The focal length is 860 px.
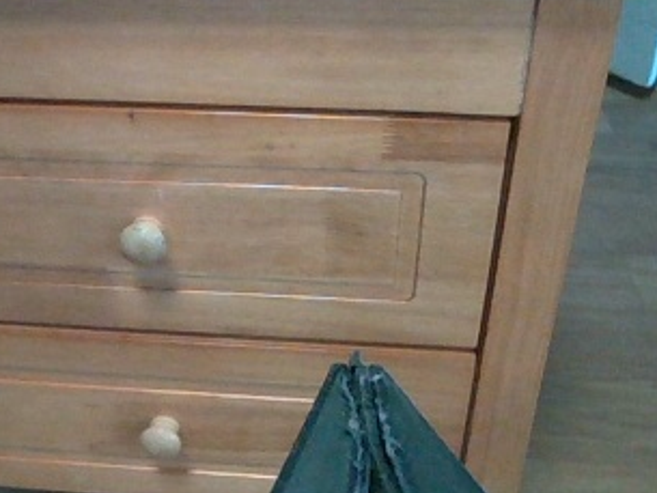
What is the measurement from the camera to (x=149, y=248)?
44.6cm

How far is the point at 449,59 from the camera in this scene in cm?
39.6

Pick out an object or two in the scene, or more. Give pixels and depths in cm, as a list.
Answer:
- drawer [147, 216]: 45.5 cm

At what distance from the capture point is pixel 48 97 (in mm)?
415

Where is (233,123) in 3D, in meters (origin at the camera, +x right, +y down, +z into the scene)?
(-0.047, -0.061, 0.421)

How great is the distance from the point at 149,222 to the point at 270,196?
0.067 m

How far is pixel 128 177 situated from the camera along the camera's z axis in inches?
17.37

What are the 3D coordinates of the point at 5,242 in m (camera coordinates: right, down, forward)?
(-0.181, -0.002, 0.469)

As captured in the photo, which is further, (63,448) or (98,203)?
(63,448)

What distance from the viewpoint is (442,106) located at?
0.412 metres

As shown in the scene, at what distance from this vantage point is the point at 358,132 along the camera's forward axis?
1.385 ft

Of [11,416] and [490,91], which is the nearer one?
[490,91]

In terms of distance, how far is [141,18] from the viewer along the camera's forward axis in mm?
387

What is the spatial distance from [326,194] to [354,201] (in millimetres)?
15

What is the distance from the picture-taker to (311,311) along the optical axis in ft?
1.604

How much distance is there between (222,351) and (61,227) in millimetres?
120

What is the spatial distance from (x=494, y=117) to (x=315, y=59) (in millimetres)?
92
